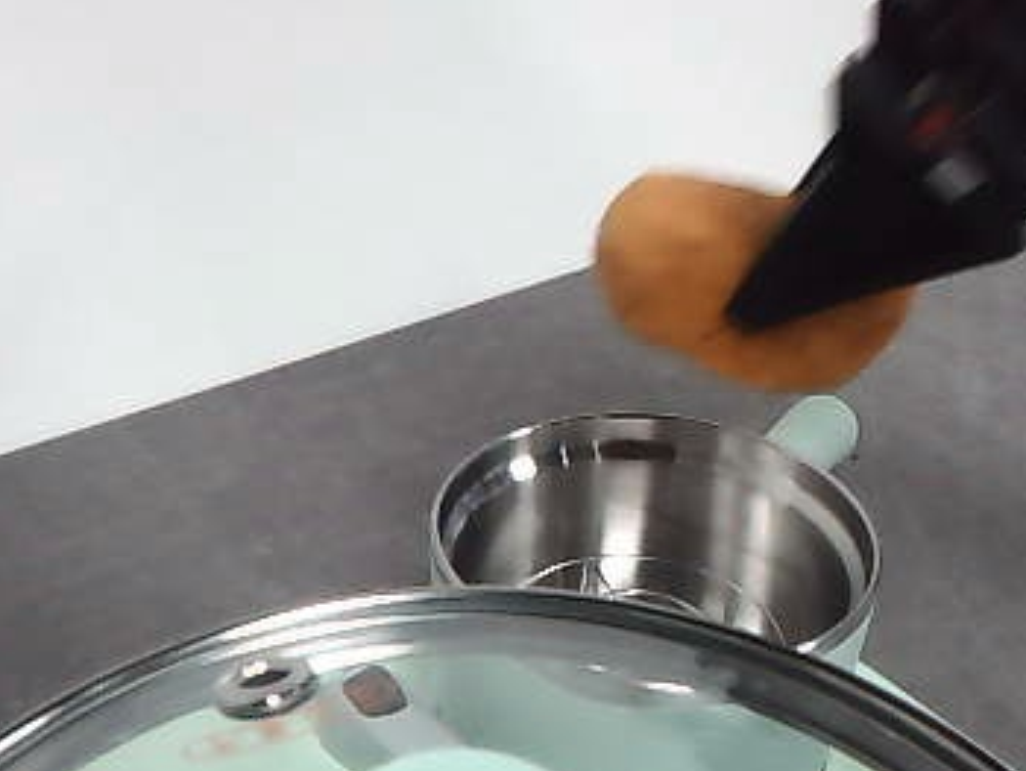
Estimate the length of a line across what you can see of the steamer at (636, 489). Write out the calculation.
Actual size ≈ 14.9 cm
Edge pixels: (473, 456), (877, 539)
Apparent size = √((877 − 473)² + (539 − 456)²) = 412 px
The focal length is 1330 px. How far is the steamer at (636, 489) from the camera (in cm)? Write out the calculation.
Distance = focal length × actual size ÷ apparent size = 1330 × 14.9 ÷ 412 = 48.1 cm
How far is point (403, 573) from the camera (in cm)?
67.9
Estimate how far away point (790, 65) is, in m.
1.004
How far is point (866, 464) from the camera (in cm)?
76.5
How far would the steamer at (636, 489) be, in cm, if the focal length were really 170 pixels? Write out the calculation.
Distance = focal length × actual size ÷ apparent size = 170 × 14.9 ÷ 412 = 6.1 cm
